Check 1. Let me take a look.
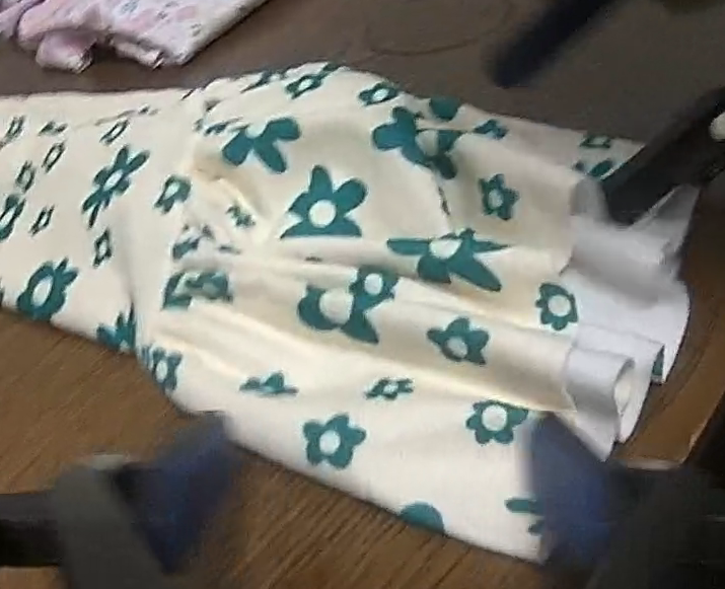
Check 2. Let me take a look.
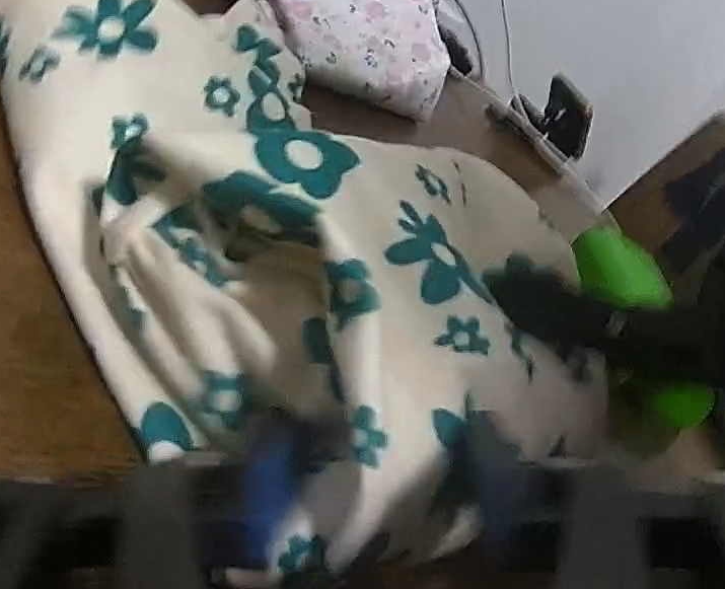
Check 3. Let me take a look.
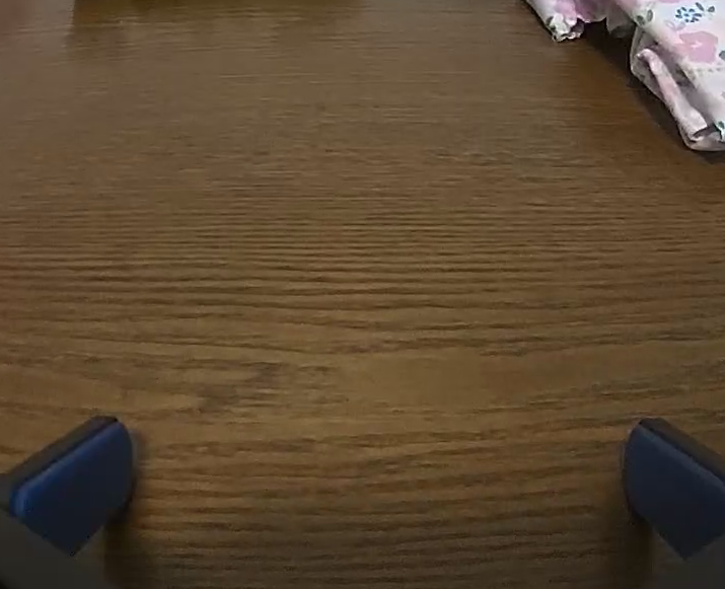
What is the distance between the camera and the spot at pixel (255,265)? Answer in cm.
21.4 centimetres.
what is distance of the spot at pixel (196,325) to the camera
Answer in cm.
19.6 centimetres.
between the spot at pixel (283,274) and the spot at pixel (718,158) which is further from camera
The spot at pixel (718,158).
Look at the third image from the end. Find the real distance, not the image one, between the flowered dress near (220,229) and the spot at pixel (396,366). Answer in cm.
8.0 centimetres.
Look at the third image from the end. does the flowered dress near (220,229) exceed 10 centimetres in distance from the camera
Yes.
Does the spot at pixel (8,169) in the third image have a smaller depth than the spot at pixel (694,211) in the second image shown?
Yes.
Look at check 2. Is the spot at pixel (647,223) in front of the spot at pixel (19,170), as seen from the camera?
No.
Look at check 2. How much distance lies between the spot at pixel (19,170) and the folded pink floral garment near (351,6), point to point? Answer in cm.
29.6 centimetres.
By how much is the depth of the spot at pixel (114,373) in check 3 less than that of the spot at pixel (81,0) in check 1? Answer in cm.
27.3 centimetres.
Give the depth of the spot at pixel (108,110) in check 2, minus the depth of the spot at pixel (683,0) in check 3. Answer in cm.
-7.1 centimetres.
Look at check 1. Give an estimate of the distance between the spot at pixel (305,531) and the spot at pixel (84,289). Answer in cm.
13.7 centimetres.
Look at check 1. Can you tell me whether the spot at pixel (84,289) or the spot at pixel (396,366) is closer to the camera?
The spot at pixel (396,366).
